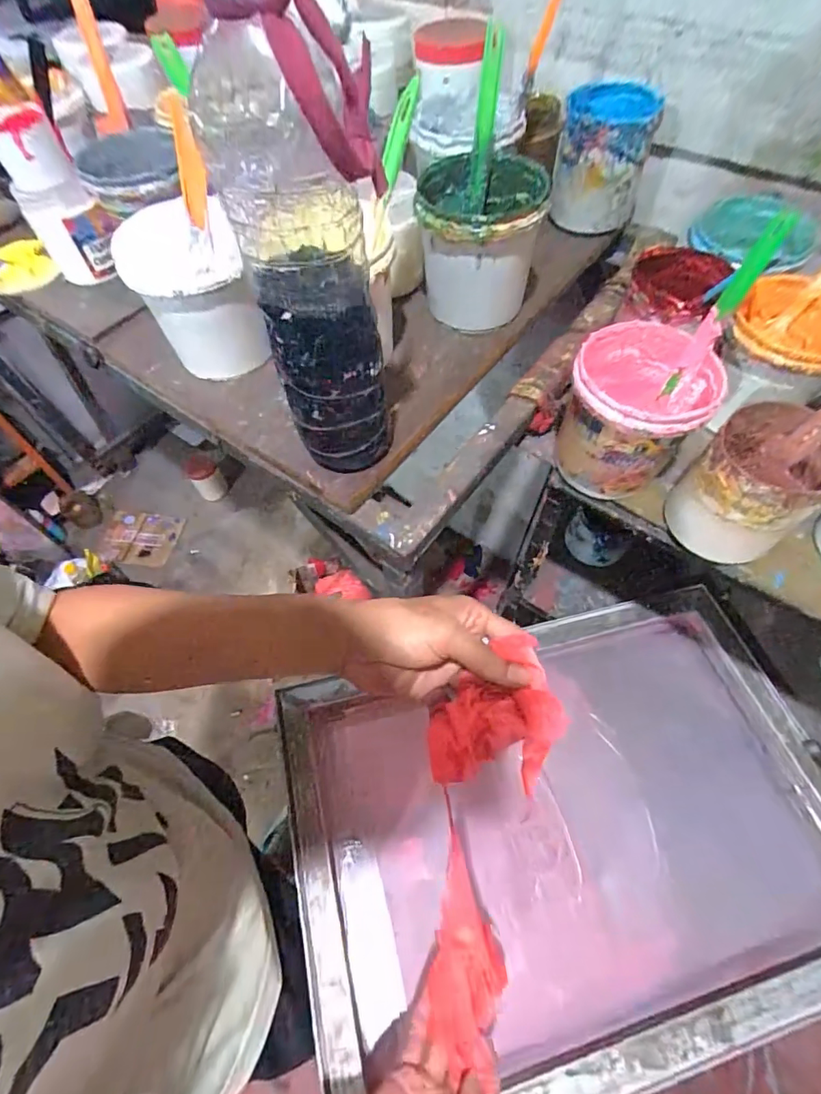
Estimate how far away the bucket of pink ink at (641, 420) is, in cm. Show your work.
Edges: (632, 319), (631, 492)
Actual size ≈ 17.4 cm
Size in the image = √((632 − 631)² + (492 − 319)²) = 173 px
Focal length ≈ 490 px
Depth = focal length × actual size / size in the image = 490 × 17.4 / 173 = 49.3 cm
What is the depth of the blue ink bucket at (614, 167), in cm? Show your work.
Edges: (619, 79), (591, 236)
Actual size ≈ 19.5 cm
Size in the image = √((619 − 591)² + (236 − 79)²) = 159 px
Depth = focal length × actual size / size in the image = 490 × 19.5 / 159 = 60.1 cm
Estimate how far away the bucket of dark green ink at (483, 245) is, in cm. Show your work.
Edges: (468, 153), (468, 334)
Actual size ≈ 19.4 cm
Size in the image = 334 − 153 = 181 px
Depth = focal length × actual size / size in the image = 490 × 19.4 / 181 = 52.5 cm
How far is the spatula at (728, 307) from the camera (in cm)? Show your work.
Edges: (787, 210), (664, 397)
Actual size ≈ 19.9 cm
Size in the image = √((787 − 664)² + (397 − 210)²) = 224 px
Depth = focal length × actual size / size in the image = 490 × 19.9 / 224 = 43.5 cm
